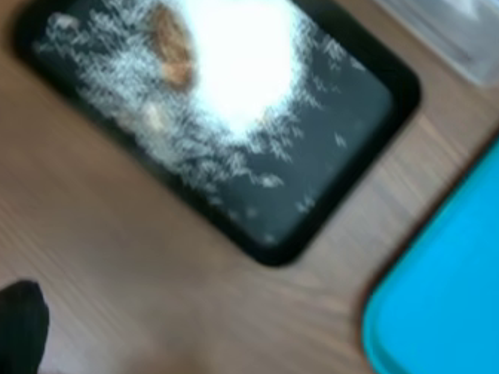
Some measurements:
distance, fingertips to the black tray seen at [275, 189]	28.8 cm.
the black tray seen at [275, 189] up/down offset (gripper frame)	Down: 13.4 cm.
